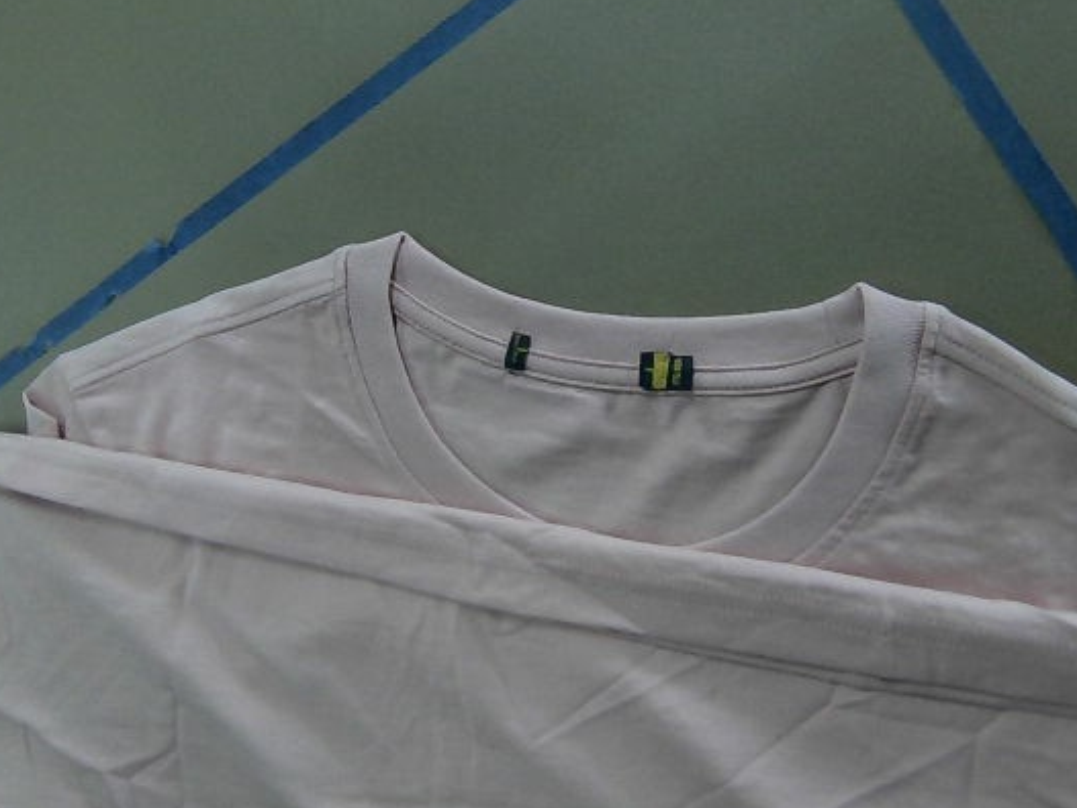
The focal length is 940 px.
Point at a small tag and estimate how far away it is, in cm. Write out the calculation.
Position in the image: (667, 371)
Opposite edges: (640, 371), (691, 371)
Size in the image = 691 - 640 = 51 px
Actual size: about 1.6 cm
Distance = focal length * actual size / size in the image = 940 * 1.6 / 51 = 29.5 cm
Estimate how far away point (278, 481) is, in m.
0.341
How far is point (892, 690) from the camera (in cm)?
28.0
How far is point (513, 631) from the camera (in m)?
0.315
